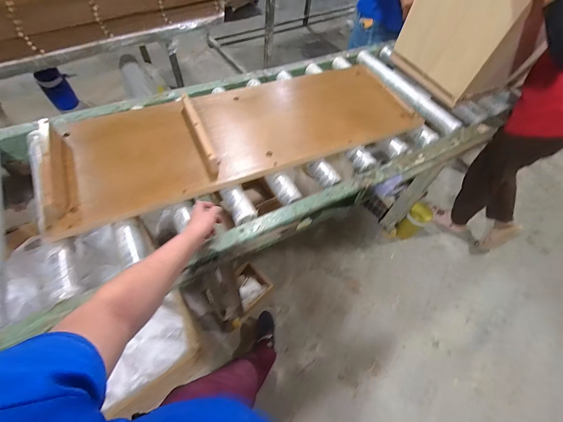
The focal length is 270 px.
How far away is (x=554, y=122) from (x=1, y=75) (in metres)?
2.296

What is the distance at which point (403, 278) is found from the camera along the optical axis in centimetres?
146.8

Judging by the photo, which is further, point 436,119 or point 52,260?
point 436,119

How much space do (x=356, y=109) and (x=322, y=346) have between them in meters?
1.048

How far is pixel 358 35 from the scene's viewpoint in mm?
1410

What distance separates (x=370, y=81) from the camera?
3.441 ft

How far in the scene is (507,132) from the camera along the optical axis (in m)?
1.089

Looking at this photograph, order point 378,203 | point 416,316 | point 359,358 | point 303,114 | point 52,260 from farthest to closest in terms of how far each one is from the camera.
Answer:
point 378,203
point 416,316
point 359,358
point 303,114
point 52,260

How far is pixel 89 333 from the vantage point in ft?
0.879

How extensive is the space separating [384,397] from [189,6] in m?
2.031

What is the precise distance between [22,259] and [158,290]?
36.88 inches

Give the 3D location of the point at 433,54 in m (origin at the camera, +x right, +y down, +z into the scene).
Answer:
(0.609, -0.626, 1.064)

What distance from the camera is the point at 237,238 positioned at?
2.335ft

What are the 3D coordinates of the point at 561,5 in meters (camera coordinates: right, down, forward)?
(0.742, -0.545, 0.706)

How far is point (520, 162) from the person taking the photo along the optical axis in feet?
3.791

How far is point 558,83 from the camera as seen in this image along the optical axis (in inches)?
36.37

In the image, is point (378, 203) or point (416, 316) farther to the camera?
point (378, 203)

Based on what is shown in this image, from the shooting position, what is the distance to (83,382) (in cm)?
18.2

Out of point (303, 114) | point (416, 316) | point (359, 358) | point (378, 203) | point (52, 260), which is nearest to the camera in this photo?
point (52, 260)

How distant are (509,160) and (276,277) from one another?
3.860ft

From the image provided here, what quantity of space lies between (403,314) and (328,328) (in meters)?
0.401

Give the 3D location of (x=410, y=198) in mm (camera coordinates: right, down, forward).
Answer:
(626, -59, 1292)

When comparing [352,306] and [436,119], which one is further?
[352,306]
